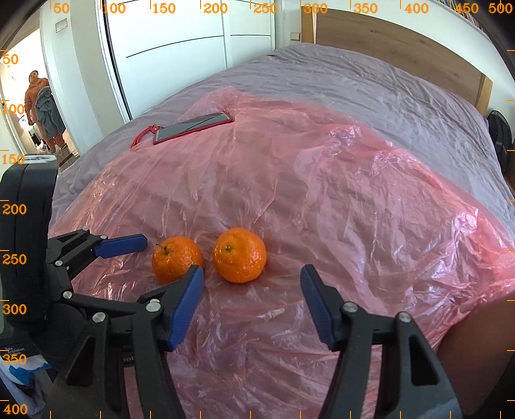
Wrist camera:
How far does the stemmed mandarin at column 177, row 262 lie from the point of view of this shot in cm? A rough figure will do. ~15 cm
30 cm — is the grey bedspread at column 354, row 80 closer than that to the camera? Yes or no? No
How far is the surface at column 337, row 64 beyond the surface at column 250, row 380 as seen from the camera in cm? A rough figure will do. ~64 cm
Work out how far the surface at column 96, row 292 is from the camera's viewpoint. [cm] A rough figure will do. ~15 cm
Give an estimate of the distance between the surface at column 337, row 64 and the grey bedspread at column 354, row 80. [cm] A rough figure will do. ~30 cm
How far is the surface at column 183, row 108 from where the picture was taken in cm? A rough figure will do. ~42 cm
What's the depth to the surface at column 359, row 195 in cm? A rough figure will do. ~19 cm
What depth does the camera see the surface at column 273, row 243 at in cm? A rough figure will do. ~17 cm
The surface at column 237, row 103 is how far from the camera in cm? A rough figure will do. ~39 cm
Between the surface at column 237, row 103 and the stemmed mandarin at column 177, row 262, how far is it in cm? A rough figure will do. ~38 cm
